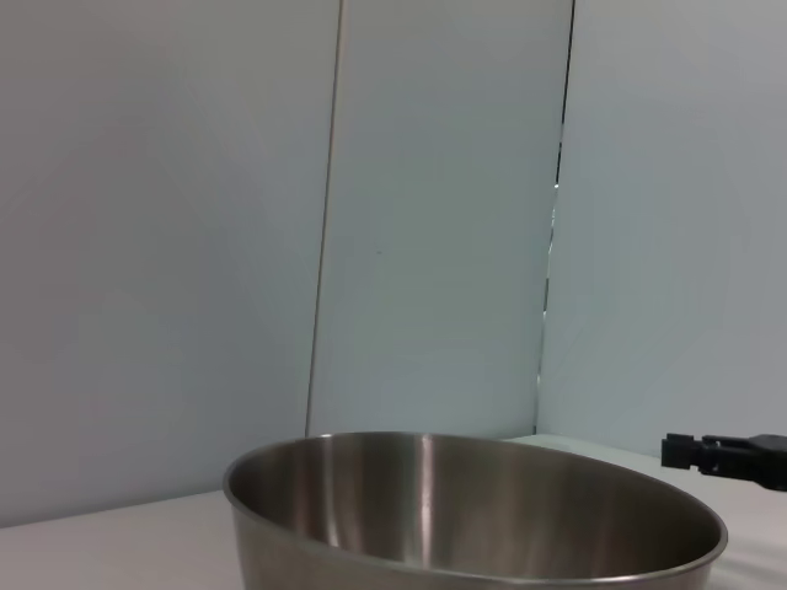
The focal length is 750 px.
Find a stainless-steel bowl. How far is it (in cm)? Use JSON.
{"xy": [373, 510], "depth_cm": 41.0}
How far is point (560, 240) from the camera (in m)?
0.953
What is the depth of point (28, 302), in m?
0.491
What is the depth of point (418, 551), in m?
0.411
